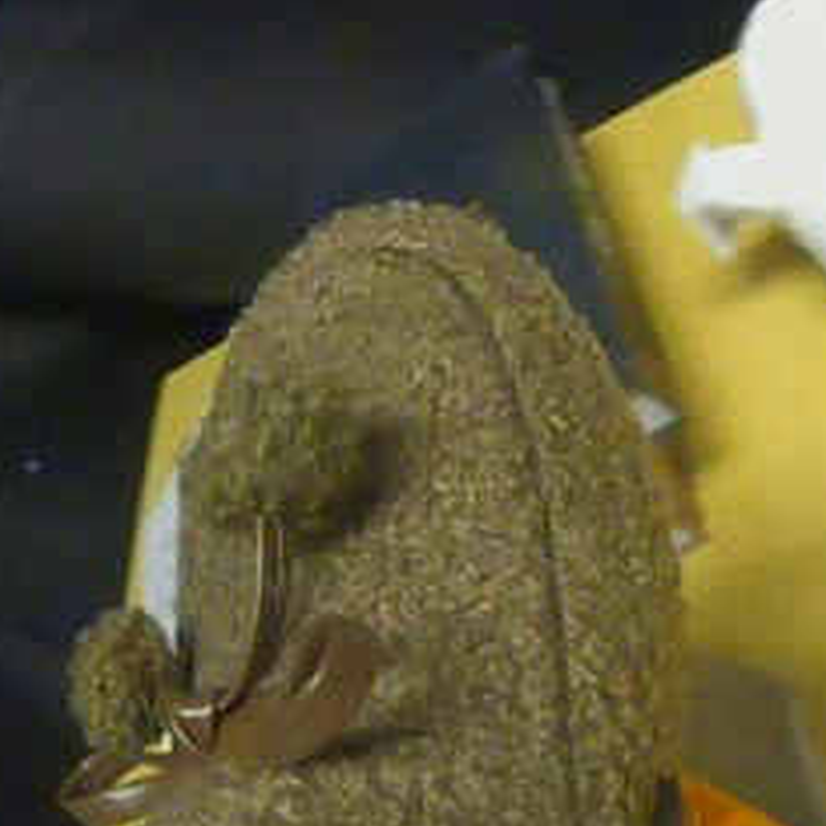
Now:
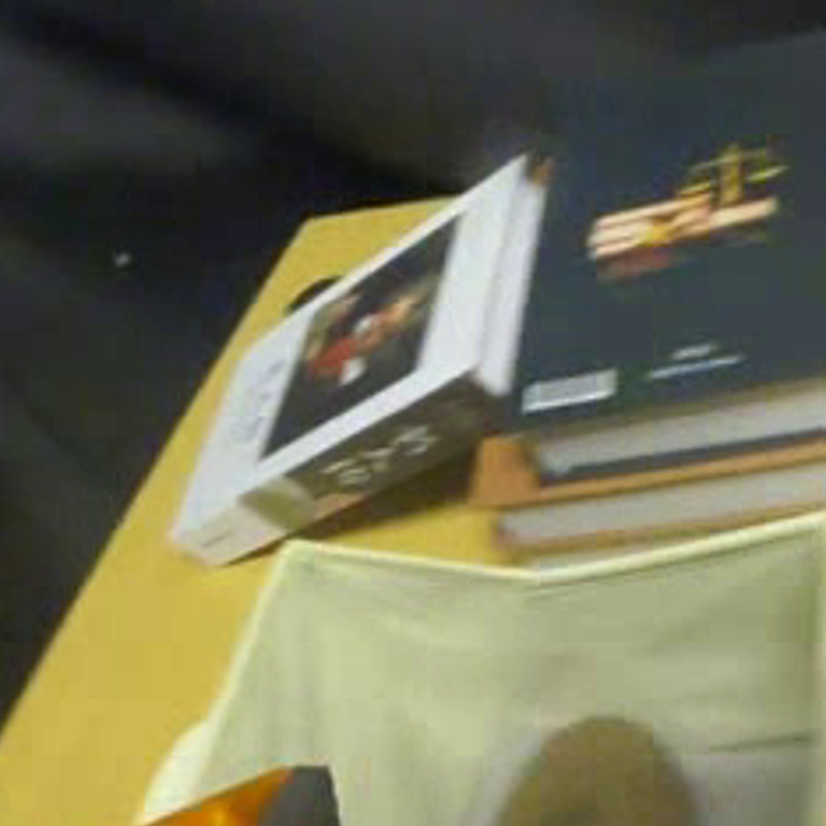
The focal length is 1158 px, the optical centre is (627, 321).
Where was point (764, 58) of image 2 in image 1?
[471, 89]
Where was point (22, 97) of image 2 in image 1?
out of view
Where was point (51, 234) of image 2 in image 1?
out of view
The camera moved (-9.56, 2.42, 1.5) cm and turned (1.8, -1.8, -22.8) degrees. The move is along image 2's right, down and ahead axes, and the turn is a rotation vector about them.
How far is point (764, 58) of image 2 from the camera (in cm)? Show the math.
Same point in image 1: (471, 89)
Lens distortion: too large to triangulate
Depth: about 63.9 cm
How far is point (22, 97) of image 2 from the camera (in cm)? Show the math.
Same point in image 1: out of view, so can't triangulate
Depth: about 89.2 cm
